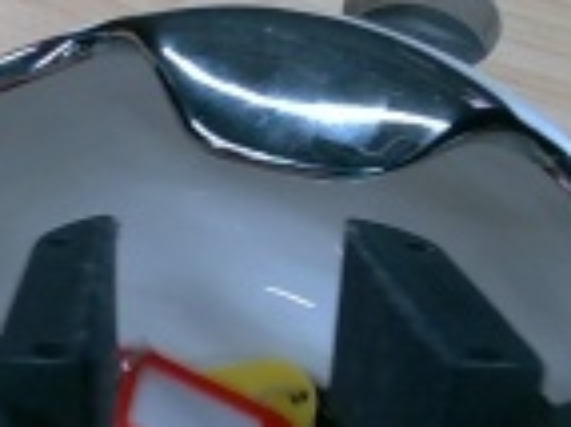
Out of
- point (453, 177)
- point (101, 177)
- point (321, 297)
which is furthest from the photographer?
point (321, 297)

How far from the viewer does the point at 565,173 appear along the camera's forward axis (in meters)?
0.122

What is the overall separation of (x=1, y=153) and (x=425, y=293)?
81 millimetres

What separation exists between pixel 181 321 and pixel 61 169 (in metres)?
0.042

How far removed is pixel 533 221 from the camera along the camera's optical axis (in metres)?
0.130

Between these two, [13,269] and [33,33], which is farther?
[33,33]

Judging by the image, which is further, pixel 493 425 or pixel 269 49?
pixel 269 49

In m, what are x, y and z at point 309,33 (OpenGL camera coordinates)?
(0.003, 0.024, -0.119)

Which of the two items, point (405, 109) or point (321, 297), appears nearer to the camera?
point (405, 109)

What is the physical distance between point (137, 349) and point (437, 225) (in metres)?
0.060

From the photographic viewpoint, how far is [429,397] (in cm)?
8.0

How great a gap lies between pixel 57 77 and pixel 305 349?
0.078 m

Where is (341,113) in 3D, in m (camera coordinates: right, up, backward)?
(0.007, 0.012, -0.112)

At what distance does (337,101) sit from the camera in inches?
4.45

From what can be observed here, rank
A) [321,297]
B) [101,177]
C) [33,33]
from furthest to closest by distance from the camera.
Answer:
[33,33], [321,297], [101,177]

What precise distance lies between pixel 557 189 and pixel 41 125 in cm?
7.8

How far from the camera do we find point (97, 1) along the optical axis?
0.289 m

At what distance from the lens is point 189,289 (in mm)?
173

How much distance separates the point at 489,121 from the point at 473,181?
0.057 feet

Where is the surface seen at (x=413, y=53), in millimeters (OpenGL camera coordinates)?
(16, 21, -119)

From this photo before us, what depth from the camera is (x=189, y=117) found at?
113mm

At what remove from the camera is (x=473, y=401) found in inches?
3.02

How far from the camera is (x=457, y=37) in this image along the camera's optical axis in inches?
11.72
